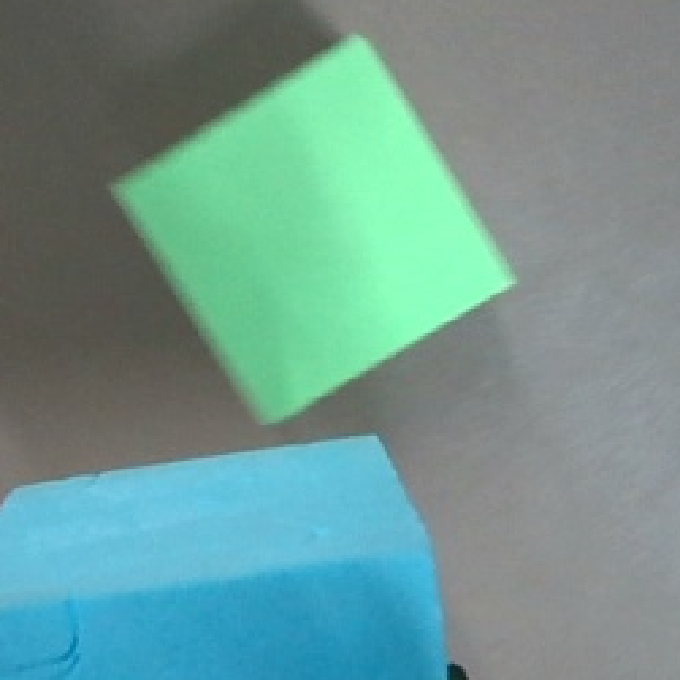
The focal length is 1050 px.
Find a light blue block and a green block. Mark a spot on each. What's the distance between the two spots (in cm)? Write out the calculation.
Light blue block: pixel (185, 656), depth ≈ 11.5 cm
Green block: pixel (312, 228), depth ≈ 21.2 cm
Offset across the image ≈ 5.8 cm
Depth offset = 21.2 - 11.5 = 9.7 cm
Straight-line distance = sqrt(offset across the image^2 + depth offset^2) = sqrt(5.8^2 + 9.7^2) = 11.3 cm
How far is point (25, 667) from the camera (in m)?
0.115
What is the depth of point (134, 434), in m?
0.287
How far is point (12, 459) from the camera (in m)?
0.290
